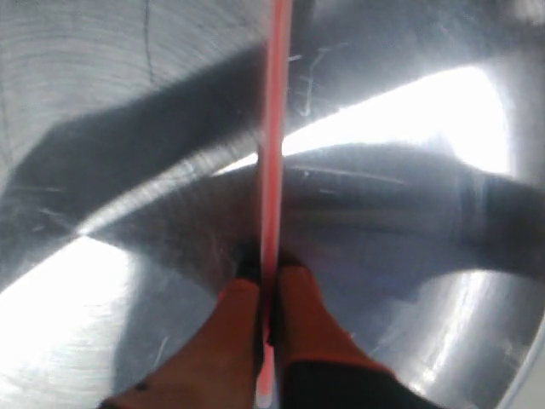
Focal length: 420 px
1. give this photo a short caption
thin stick over a shiny metal surface
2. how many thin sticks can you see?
there's just one thin stick.
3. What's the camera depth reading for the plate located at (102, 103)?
9.9 centimeters
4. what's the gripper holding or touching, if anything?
a thin pinkish-red stick
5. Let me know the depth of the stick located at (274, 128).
10.3 centimeters
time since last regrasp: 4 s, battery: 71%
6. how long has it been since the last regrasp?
4 s
